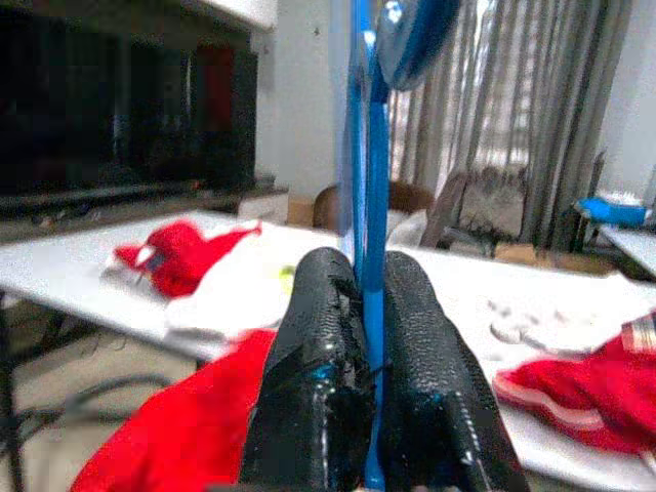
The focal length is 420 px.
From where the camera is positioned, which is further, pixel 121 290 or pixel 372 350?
pixel 121 290

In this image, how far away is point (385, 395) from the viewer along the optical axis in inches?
2.55

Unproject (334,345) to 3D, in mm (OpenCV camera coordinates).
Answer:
(1, 15, 61)

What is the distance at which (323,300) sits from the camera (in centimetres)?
7.0

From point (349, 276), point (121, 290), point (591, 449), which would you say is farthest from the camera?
point (121, 290)

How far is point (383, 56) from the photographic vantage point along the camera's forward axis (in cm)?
6.3

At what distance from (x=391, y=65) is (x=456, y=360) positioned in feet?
0.146

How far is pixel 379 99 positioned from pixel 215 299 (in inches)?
22.56

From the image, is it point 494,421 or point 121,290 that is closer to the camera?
point 494,421

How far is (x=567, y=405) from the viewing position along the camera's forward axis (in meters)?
0.391

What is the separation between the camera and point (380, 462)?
67 millimetres

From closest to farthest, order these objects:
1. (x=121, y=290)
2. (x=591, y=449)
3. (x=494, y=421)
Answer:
(x=494, y=421) < (x=591, y=449) < (x=121, y=290)

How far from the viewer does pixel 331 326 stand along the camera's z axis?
0.211ft

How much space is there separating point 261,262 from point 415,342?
2.278 feet

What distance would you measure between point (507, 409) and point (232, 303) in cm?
37.6

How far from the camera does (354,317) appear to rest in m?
0.068

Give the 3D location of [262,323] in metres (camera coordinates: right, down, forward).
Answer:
(-0.085, 0.111, 0.571)

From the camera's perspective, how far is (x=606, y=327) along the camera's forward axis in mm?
568

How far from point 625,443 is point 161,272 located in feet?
2.034

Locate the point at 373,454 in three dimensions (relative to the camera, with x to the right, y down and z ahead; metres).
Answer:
(0.008, 0.034, 0.068)

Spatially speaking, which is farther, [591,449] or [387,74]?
[591,449]

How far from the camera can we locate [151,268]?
68.3 centimetres
